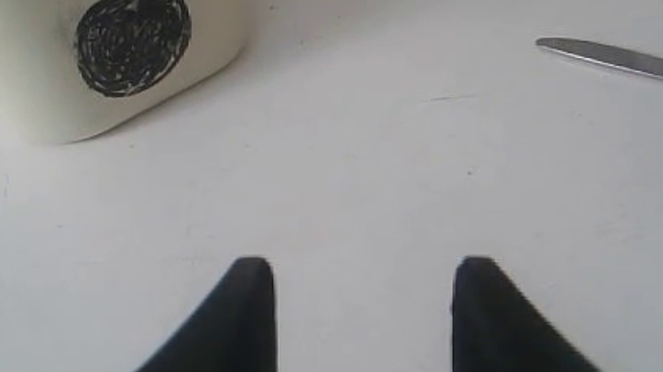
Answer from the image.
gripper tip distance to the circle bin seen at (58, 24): 31.3 cm.
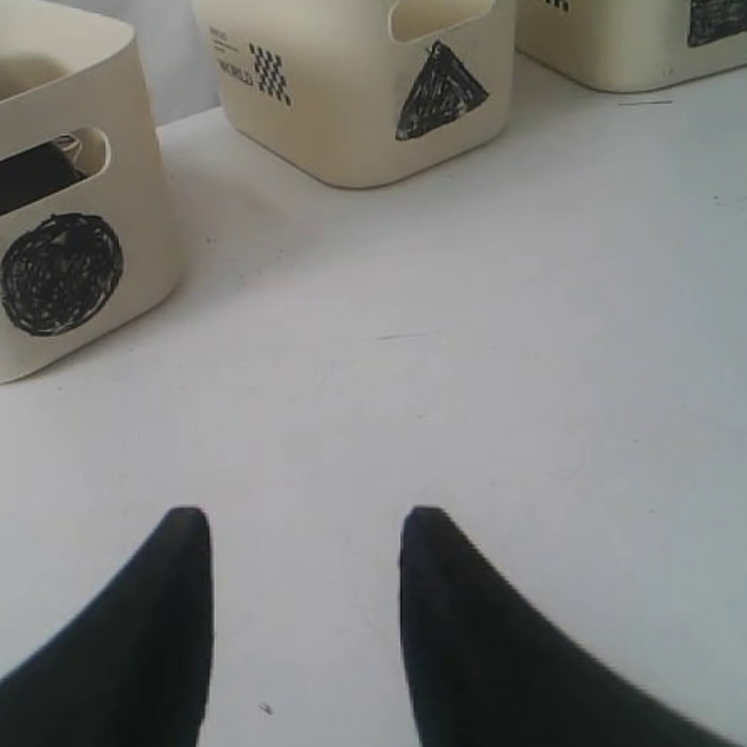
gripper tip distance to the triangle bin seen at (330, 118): 43.7 cm.
